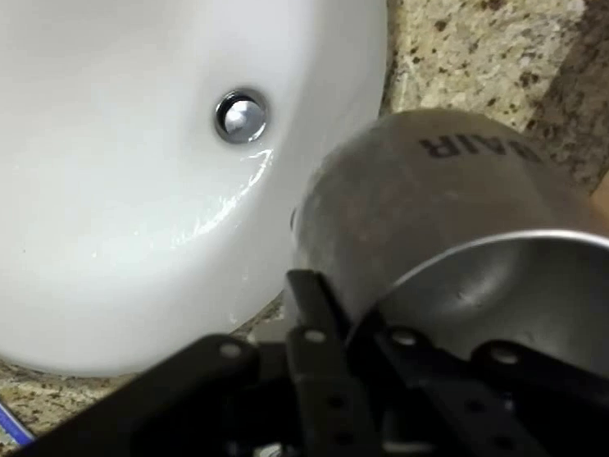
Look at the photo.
Can you tell me which is farther away, the round metal drain plug @ (243, 118) or the silver cup @ (427, 192)?
Answer: round metal drain plug
Find which of point (177, 217) and point (552, 343) lies farther from the camera.
Answer: point (177, 217)
Distance of point (187, 189) from the lens in meters? Just the number.
Answer: 0.564
Quick one: depth of point (497, 48) in meters? Just the number.
Answer: 0.444
